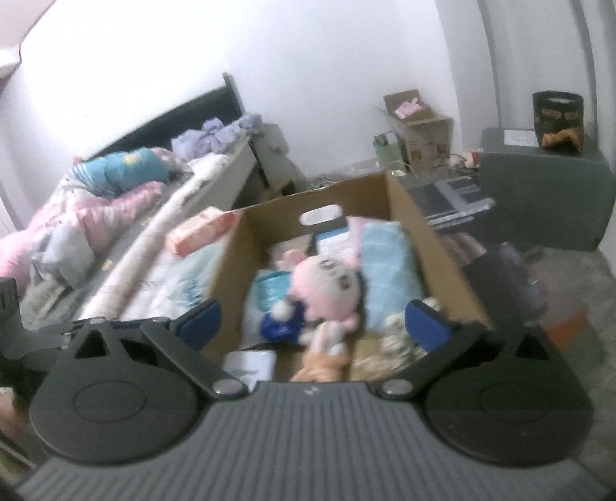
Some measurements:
How far back from the lens is the point at (x=396, y=331)?
28.4 centimetres.
The pink plush toy at (x=327, y=285) — depth?
36.1 centimetres.
Where along the depth axis is the bed at (x=115, y=215), counting from the camera?
96.0 centimetres.
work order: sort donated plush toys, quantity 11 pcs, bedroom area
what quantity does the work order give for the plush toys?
the work order says 11 pcs.
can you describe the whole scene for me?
an open cardboard box full of plush toys and packaged items sits in the middle of a bedroom, with a dark gripper in front of it. on the left is a bed piled with pink and blue bedding and some clothes. further back there's another open box by the white wall, and a dark cabinet stands on the right with a bag on top.
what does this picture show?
a robot gripper is held over an open cardboard box of soft toys and packets, next to a messy bed in a bedroom.
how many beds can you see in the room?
there's one bed.
